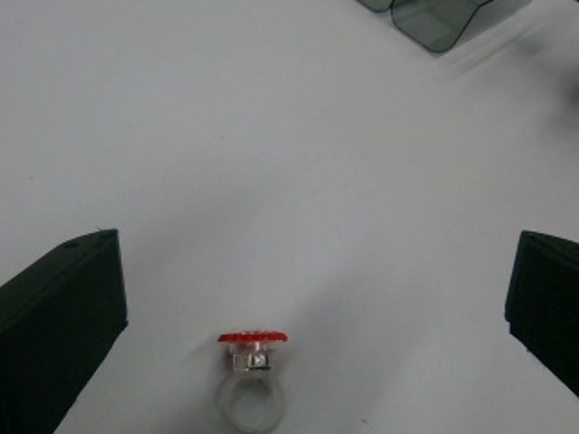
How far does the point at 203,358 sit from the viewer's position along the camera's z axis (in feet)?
0.485

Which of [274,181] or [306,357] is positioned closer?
[306,357]

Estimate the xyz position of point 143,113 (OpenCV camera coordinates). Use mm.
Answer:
(-77, -55, 206)

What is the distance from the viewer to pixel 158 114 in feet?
0.682

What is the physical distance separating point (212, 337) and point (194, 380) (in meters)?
0.017

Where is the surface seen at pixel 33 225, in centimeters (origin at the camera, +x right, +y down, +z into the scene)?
(-10.5, 0.3, 15.8)

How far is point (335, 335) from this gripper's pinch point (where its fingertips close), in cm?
6.9

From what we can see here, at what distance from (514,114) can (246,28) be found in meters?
0.210

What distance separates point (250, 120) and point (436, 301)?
13.8 centimetres

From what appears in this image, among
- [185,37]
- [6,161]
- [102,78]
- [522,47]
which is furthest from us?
[522,47]

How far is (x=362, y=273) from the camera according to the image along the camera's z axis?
18.7cm

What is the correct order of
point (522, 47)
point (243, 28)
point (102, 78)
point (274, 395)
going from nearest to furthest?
point (274, 395) < point (102, 78) < point (243, 28) < point (522, 47)

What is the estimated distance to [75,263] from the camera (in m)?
0.071

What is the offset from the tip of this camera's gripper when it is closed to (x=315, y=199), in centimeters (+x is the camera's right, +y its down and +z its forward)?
(0.6, -1.6, 9.1)

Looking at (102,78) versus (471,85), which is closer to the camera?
(102,78)

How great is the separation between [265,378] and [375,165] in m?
0.136

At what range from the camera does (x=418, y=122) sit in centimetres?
26.4

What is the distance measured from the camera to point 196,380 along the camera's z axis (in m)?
0.143

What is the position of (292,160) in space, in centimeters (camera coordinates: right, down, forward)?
(0.1, -3.1, 21.5)

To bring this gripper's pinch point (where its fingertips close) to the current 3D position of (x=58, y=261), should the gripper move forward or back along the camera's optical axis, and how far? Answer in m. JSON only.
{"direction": "back", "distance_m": 0.042}

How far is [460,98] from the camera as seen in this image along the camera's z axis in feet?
0.963

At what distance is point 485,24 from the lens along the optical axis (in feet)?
1.135

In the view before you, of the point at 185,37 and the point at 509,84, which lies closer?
the point at 185,37

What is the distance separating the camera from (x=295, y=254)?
0.184 metres

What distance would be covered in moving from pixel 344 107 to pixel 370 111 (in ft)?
0.059

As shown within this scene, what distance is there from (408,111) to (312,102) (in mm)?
70

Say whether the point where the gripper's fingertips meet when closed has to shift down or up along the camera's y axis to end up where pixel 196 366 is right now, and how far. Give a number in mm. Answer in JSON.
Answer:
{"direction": "down", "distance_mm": 48}
